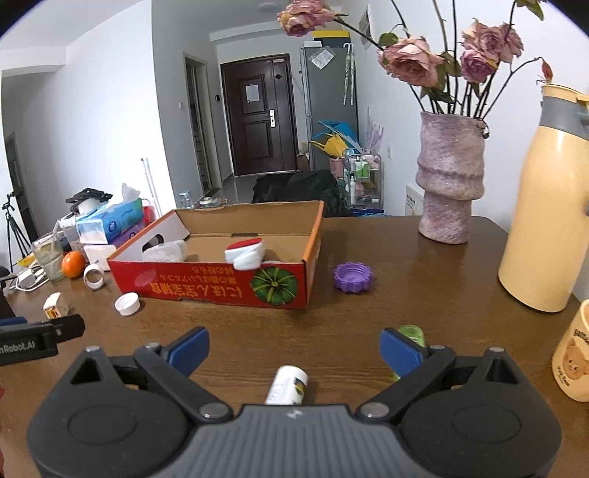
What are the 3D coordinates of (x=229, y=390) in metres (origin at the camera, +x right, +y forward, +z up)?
(-0.066, 0.247, -0.124)

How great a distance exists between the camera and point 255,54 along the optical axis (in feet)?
11.468

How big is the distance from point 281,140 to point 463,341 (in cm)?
463.1

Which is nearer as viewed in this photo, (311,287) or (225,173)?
(311,287)

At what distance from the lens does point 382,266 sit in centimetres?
42.0

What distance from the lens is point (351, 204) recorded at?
2.000 m

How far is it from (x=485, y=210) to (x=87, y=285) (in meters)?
1.025

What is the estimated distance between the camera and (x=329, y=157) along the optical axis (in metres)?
2.577

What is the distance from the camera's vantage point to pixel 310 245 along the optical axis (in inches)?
13.41

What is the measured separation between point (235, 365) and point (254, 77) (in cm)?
478.7

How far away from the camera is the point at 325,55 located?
2.226 metres

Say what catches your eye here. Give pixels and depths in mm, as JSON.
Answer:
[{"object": "small white bottle", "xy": [288, 384], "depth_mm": 220}, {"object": "purple cap", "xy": [352, 277], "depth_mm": 372}]

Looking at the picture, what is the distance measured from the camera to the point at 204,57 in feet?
10.139

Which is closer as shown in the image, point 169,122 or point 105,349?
point 105,349

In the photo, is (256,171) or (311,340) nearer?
(311,340)

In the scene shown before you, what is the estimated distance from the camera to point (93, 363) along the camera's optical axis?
6.8 centimetres

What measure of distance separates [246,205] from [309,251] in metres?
0.250

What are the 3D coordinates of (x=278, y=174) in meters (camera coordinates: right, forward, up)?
(-0.103, 1.540, 0.531)
